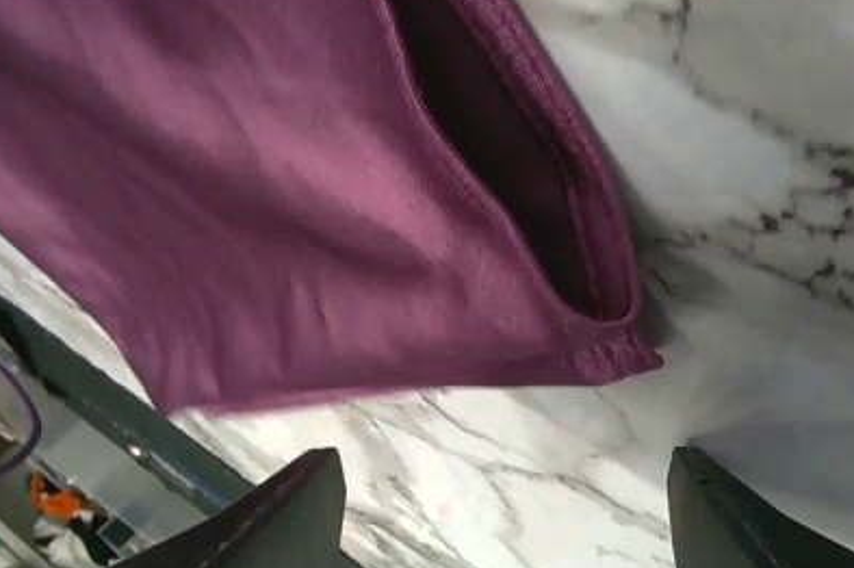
Q1. Horizontally speaking, is the cloth at <241, 81> right of the tool tip?
(a) Yes (b) No
A1. b

Q2. 6.1 centimetres forward along the gripper axis — would that still leave it short of the cloth at <241, 81>?
(a) No (b) Yes
A2. a

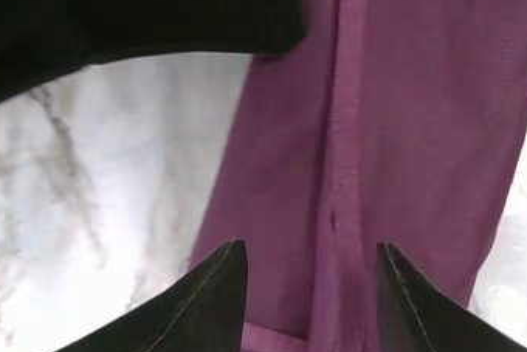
Q3. Horizontally speaking, is the cloth at <377, 135> right of the tool tip?
(a) No (b) Yes
A3. b

Q4. 9 centimetres forward along the gripper axis — would that still leave it short of the cloth at <377, 135>?
(a) No (b) Yes
A4. a

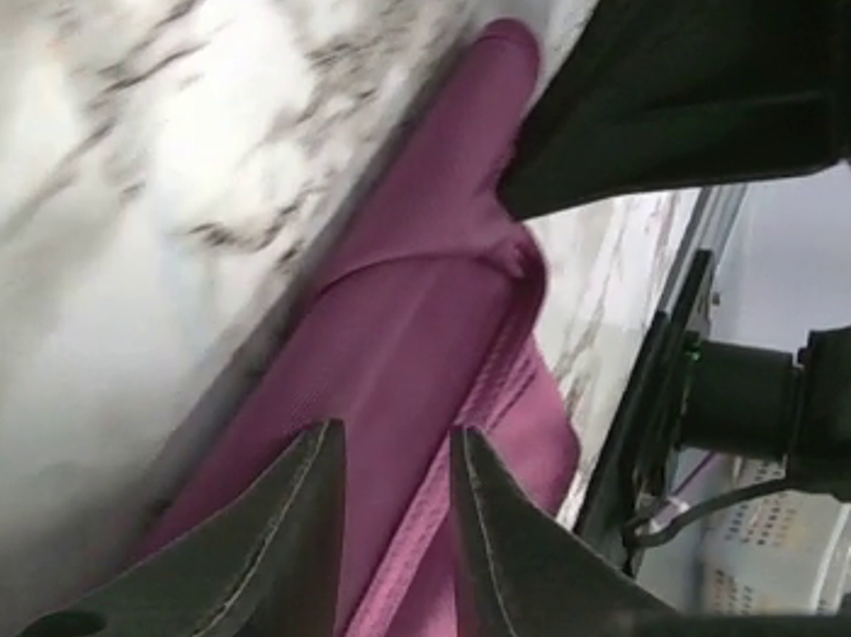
Q5. 3 centimetres forward along the gripper axis — would that still leave it short of the cloth at <409, 348>?
(a) Yes (b) No
A5. a

